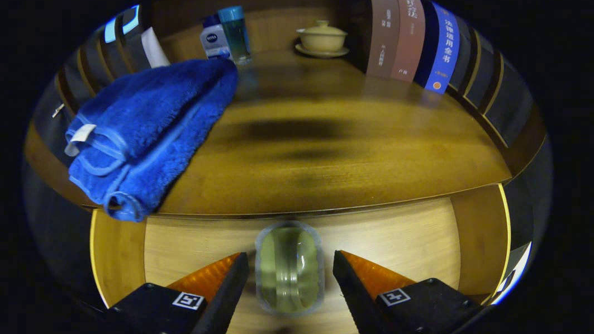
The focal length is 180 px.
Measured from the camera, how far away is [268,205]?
0.10 metres

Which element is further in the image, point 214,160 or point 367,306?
point 214,160

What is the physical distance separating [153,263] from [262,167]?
9.39 inches

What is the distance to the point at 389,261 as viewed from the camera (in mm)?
163

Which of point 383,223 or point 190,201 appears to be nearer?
point 190,201

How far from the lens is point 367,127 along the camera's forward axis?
0.14m

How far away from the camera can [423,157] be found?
0.394 ft

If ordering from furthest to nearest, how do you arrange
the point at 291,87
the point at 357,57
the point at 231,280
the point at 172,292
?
the point at 357,57
the point at 291,87
the point at 231,280
the point at 172,292

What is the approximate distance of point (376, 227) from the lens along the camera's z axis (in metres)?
0.19

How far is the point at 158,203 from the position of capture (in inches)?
4.17

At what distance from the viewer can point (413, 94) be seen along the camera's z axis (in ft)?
0.58

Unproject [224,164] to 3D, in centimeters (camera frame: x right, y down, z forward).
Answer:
(-5.2, -0.3, 12.4)

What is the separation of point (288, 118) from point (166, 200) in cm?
12.2

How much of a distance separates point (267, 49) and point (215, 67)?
0.22m

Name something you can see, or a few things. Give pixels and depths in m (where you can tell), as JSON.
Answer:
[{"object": "blue towel", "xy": [148, 129], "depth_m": 0.090}, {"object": "open drawer", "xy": [403, 242], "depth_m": 0.174}, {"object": "countertop", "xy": [330, 158], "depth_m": 0.122}, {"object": "greenish translucent bar", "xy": [290, 267]}]

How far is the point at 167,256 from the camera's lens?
17.1 centimetres

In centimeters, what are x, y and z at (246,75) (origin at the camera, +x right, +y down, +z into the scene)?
(-6.5, -14.2, 20.9)
